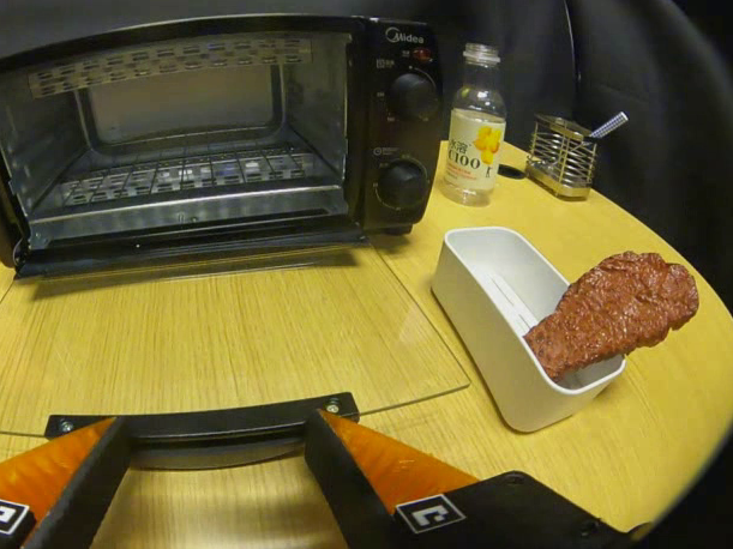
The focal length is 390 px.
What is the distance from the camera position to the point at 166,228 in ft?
0.78

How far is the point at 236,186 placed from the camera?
27.2cm

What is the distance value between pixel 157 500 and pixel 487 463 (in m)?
0.16

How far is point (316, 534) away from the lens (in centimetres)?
12.8

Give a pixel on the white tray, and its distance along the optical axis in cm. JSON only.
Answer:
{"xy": [493, 327], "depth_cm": 20.2}

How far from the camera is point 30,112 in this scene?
190 millimetres

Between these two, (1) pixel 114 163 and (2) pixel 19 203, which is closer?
(2) pixel 19 203

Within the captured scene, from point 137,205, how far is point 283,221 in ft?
0.36

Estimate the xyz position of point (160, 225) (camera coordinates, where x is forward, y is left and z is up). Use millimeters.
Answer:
(236, 142, 39)

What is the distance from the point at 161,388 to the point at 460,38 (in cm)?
75.8

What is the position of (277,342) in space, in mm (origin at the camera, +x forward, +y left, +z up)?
(217, 50, -45)

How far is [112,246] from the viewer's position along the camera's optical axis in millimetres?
225

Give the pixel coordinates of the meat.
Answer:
(614,309)

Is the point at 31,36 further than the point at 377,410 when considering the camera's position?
Yes

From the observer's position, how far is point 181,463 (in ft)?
0.44

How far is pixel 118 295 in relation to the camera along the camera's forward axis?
0.23 metres

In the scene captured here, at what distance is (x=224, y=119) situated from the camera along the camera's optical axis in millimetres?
399

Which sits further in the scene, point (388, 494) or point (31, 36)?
point (31, 36)

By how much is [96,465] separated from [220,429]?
5.7cm

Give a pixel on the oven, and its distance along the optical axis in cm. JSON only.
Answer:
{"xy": [191, 136], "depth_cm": 37.5}
